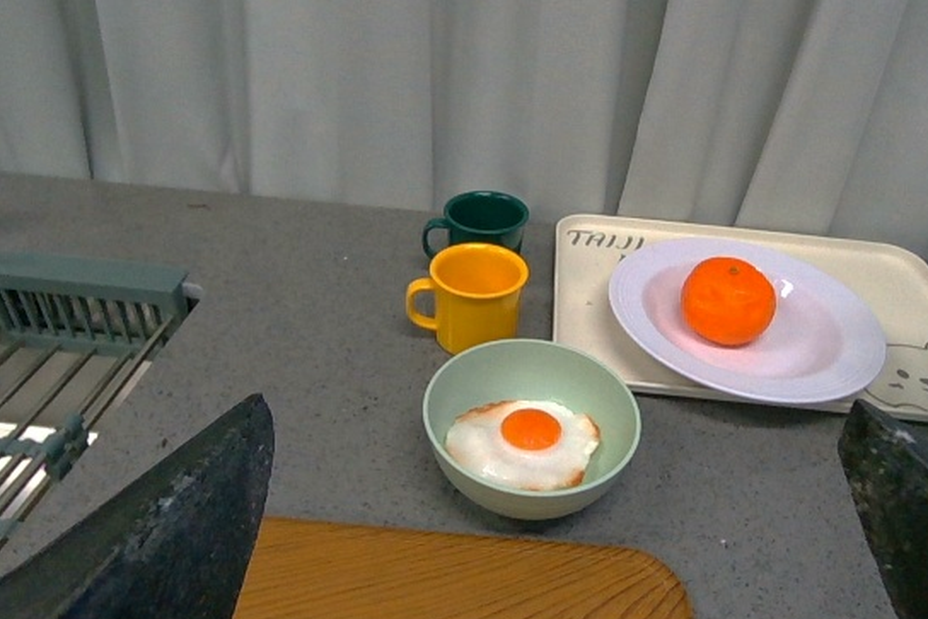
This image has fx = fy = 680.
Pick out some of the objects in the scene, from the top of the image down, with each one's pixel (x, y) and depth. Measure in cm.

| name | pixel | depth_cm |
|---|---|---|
| dark green mug | [498, 219] | 64.0 |
| yellow mug | [476, 287] | 56.2 |
| orange fruit | [729, 302] | 54.2 |
| light purple plate | [824, 343] | 58.4 |
| green bowl | [504, 369] | 47.7 |
| fried egg | [533, 445] | 43.8 |

